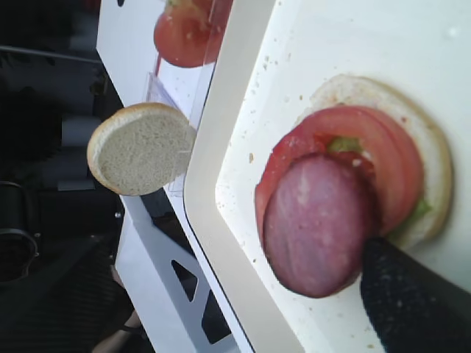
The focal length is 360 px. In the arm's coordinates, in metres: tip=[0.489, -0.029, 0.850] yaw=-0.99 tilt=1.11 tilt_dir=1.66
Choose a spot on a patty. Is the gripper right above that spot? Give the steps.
Patty: pixel (316, 225)
Where the gripper would land: (307, 256)
Error right in the picture ≈ 0.005 m
Error up in the picture ≈ 0.012 m
Picture right, in the arm's axes = (cos(yaw), sin(yaw)) = (cos(-0.99), sin(-0.99)) = (0.549, -0.836)
Picture up, in the arm's axes = (-sin(yaw), cos(yaw)) = (0.836, 0.549)
Move = error right * picture right + error up * picture up = 0.005 * (0.549, -0.836) + 0.012 * (0.836, 0.549) = (0.013, 0.002) m
New position = tip + move = (0.489, -0.029) + (0.013, 0.002) = (0.502, -0.027) m
Length of the move = sqrt(0.013^2 + 0.002^2) = 0.013 m
Lined up (within 0.02 m)? 0.013 < 0.02, so yes
